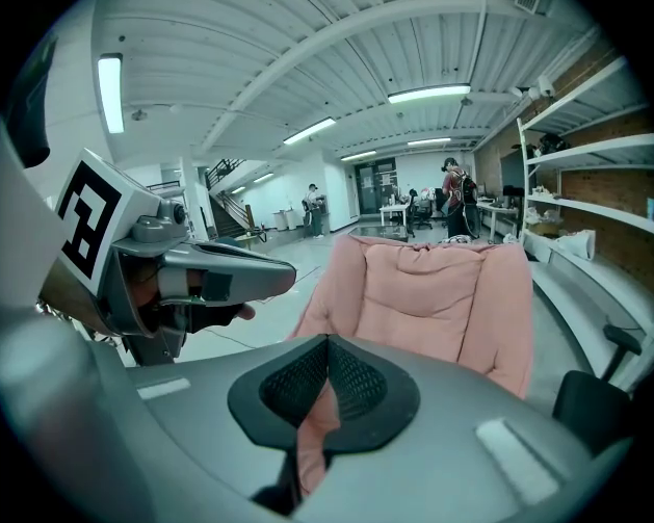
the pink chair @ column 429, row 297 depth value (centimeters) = 40.6
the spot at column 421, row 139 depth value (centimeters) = 332.1
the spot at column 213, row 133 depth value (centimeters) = 207.9
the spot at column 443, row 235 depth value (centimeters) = 343.8
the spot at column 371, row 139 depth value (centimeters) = 412.0
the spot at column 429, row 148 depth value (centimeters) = 412.9
